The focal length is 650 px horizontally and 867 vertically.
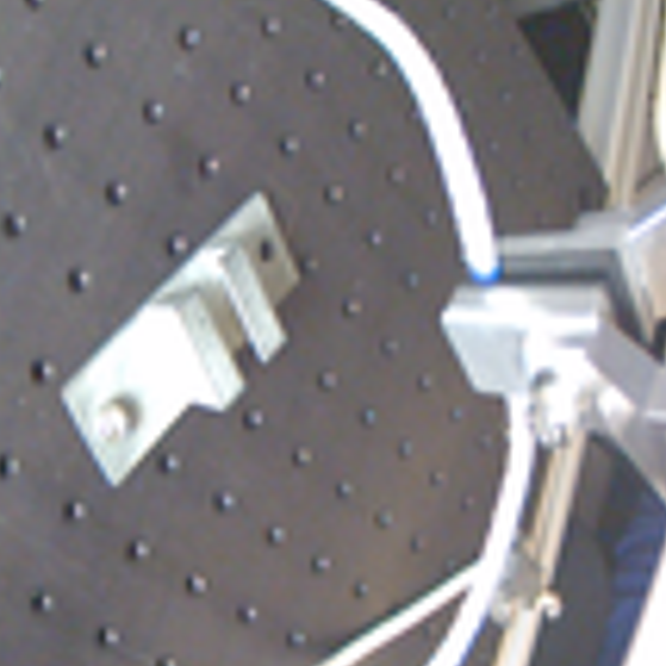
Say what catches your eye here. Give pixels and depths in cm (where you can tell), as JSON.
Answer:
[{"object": "cable", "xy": [413, 71]}, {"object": "metal bracket fixture", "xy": [177, 351], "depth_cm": 20.2}]

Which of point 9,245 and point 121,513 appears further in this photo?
point 121,513

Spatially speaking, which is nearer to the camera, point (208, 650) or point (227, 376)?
point (227, 376)

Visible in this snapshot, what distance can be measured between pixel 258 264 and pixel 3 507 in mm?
109

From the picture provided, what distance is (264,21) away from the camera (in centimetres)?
23.8

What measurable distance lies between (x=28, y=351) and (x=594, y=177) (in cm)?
34.0

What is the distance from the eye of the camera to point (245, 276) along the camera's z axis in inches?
8.05

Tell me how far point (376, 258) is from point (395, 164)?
0.03 m

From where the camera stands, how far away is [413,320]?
28.9 cm

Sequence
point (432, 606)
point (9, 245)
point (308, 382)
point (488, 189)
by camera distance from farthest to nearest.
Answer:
point (488, 189) → point (432, 606) → point (308, 382) → point (9, 245)

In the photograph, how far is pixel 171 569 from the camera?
0.716 feet

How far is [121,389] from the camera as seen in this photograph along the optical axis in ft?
0.67

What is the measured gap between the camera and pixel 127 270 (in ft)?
0.68

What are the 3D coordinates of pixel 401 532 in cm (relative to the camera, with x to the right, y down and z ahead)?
(3.1, 6.7, 28.7)

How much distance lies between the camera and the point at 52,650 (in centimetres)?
19.2

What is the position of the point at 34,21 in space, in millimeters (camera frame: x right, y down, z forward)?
(-95, -74, 184)

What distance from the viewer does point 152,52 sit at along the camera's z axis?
210 millimetres

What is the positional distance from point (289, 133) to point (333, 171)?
0.075 feet
